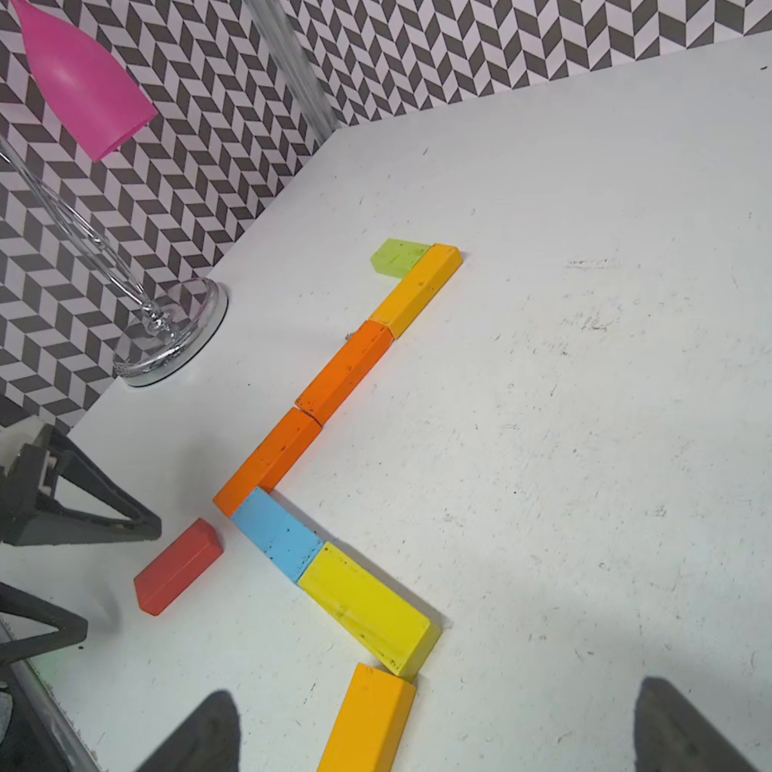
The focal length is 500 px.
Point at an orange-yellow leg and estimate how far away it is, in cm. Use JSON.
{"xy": [363, 749], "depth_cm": 22.2}
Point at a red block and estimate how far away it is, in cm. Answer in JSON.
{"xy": [179, 565], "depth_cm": 33.6}
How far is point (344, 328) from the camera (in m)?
0.440
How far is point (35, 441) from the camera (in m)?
0.268
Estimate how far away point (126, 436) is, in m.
0.486
